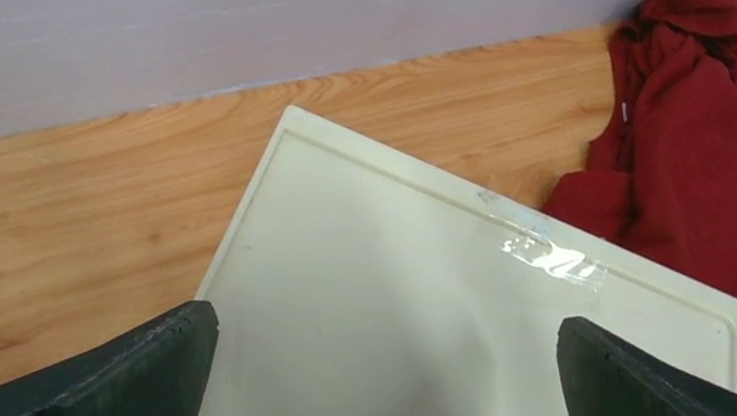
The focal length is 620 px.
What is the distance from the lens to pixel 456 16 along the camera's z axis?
50.7 centimetres

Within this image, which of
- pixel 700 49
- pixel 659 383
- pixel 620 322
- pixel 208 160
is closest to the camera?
pixel 659 383

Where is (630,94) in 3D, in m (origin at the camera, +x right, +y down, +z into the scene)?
(0.245, -0.105, 0.573)

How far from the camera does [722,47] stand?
23.40 inches

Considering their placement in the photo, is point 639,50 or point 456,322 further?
point 639,50

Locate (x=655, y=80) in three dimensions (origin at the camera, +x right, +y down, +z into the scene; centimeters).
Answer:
(25.8, -11.4, 55.2)

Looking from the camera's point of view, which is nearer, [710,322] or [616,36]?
[710,322]

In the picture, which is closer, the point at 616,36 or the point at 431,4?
the point at 431,4

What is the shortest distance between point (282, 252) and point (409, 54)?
0.386 metres

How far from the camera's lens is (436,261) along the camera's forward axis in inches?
7.08

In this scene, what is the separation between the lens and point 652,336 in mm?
180

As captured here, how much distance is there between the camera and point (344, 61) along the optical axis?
498 mm

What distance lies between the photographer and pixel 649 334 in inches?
7.12

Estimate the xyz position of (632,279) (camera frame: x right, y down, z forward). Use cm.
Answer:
(8.1, 2.2, 18.7)

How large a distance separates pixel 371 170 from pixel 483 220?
0.122 feet

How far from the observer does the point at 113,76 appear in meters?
0.403

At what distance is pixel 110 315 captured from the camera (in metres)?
0.375

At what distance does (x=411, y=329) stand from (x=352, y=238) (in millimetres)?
31

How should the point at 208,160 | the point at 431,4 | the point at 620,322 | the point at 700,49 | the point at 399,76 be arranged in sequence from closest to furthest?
the point at 620,322, the point at 208,160, the point at 431,4, the point at 399,76, the point at 700,49

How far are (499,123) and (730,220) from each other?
0.229m

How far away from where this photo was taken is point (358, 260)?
0.176 m

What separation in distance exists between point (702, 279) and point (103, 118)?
473 millimetres
